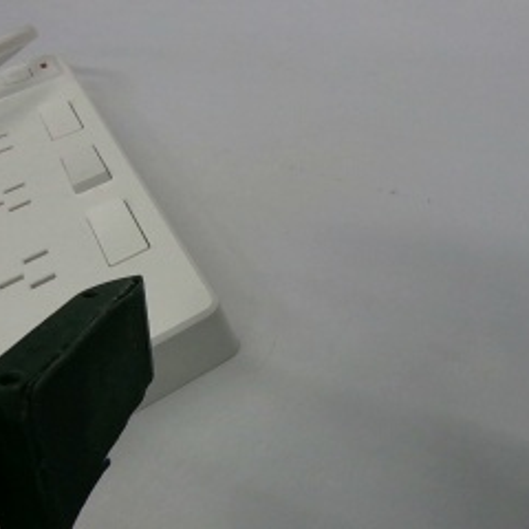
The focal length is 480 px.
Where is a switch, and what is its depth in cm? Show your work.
Location: (111, 221)
Edge pixels: (98, 239), (135, 220)
Apparent size = √((135 − 98)² + (239 − 220)²) = 42 px
Real size ≈ 1.3 cm
Depth = focal length × real size / apparent size = 480 × 1.3 / 42 = 14.9 cm
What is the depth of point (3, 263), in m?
0.156
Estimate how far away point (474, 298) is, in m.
0.155
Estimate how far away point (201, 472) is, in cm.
12.9
